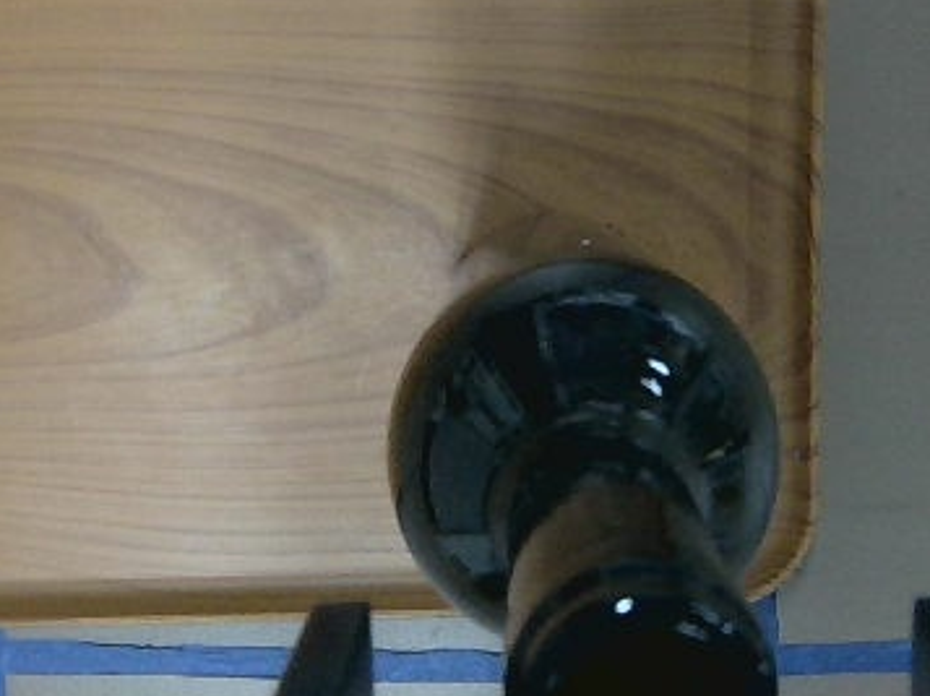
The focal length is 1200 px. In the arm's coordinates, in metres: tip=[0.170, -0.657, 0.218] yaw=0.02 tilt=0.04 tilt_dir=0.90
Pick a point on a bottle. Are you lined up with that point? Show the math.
Bottle: pixel (584, 439)
Where the gripper would land: (636, 653)
Gap right in the image ≈ -0.005 m
Gap up in the image ≈ 0.020 m
Image right, in the arm's axes = (cos(yaw), sin(yaw)) = (cos(0.02), sin(0.02)) = (1.000, 0.020)
Image up, in the arm's axes = (-sin(yaw), cos(yaw)) = (-0.020, 1.000)
Move = gap right * image right + gap up * image up = -0.005 * (1.000, 0.020) + 0.020 * (-0.020, 1.000) = (-0.005, 0.020) m
Goal = tip + move = (0.170, -0.657) + (-0.005, 0.020) = (0.165, -0.637) m
Length of the move = sqrt((-0.005)^2 + 0.020^2) = 0.021 m
Lined up (within 0.02 m)? 0.021 >= 0.02, so no
